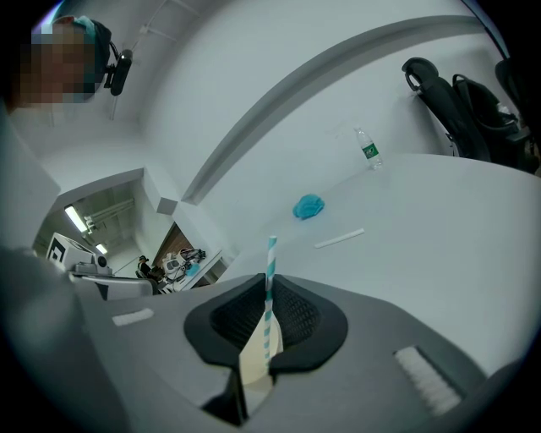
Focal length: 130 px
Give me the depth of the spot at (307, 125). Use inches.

29.7

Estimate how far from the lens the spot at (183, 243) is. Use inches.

77.8

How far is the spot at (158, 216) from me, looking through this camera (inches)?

71.4

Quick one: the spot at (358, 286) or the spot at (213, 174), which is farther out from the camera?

spot at (213, 174)

